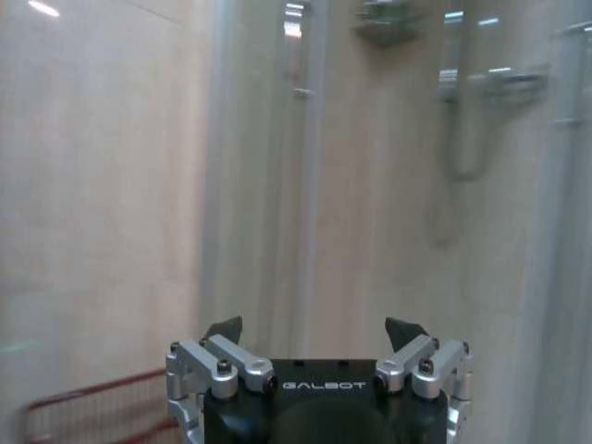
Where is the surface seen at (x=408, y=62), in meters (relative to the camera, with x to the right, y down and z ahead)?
(0.361, -0.399, 0.981)

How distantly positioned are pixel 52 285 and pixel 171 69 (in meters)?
0.495

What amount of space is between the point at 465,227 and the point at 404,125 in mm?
313

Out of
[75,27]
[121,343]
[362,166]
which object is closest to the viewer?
[75,27]

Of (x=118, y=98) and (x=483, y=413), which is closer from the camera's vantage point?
(x=118, y=98)

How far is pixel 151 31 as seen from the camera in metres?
0.773

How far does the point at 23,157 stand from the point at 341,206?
845mm

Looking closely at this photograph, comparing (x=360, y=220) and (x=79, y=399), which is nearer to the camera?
(x=79, y=399)

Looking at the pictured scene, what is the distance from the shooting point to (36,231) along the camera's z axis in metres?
0.688

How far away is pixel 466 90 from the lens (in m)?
0.894

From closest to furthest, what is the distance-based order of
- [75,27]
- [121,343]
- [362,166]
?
[75,27], [121,343], [362,166]

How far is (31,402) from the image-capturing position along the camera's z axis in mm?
720

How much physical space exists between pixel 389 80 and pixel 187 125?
0.677m

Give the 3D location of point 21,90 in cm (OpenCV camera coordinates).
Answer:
(-59.3, -21.8, 65.2)

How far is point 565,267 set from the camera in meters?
0.713

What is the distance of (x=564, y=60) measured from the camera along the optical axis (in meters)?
0.587

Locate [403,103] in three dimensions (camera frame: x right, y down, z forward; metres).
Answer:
(0.355, -0.307, 1.006)

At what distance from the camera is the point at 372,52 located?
3.285 ft

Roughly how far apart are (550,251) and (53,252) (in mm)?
1206

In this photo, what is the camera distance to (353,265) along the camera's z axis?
3.328 ft

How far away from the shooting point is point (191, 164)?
0.862 meters

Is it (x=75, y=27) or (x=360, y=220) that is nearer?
(x=75, y=27)

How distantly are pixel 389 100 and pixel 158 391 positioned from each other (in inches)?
39.85
